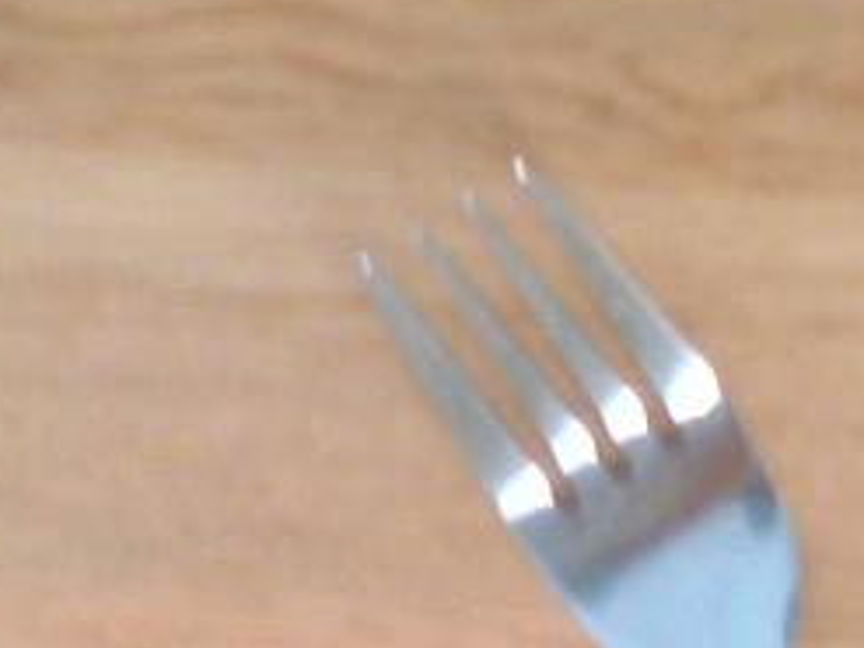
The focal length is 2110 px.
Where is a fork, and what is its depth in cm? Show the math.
Pixel: (659, 530)
Opposite edges: (569, 603), (771, 485)
Apparent size = sqrt((771 - 569)**2 + (603 - 485)**2) = 234 px
Actual size ~ 2.6 cm
Distance from the camera = focal length * actual size / apparent size = 2110 * 2.6 / 234 = 23.4 cm
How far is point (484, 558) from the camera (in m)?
0.236
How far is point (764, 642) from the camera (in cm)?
23.1
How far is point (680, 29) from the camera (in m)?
0.242
